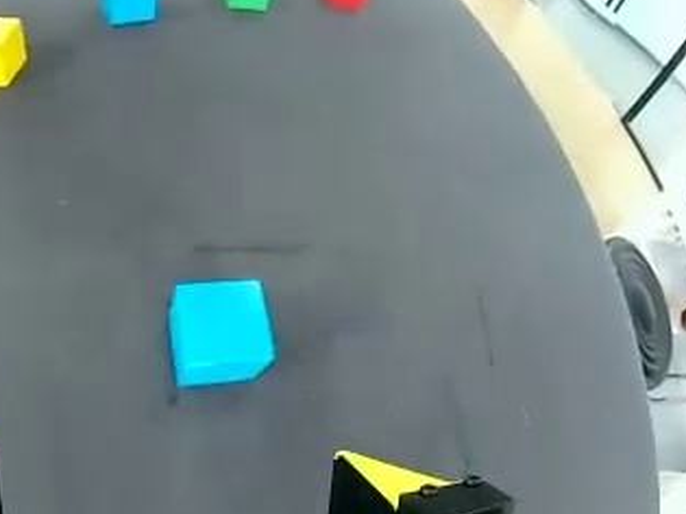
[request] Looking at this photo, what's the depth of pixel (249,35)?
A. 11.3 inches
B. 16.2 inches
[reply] A
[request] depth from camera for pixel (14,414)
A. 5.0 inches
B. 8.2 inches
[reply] A
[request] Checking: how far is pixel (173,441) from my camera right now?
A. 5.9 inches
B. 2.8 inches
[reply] A
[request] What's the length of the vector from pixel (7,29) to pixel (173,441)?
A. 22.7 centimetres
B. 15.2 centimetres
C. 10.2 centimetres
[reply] A
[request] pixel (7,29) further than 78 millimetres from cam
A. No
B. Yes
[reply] B
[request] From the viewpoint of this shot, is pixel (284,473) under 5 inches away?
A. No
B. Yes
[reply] A
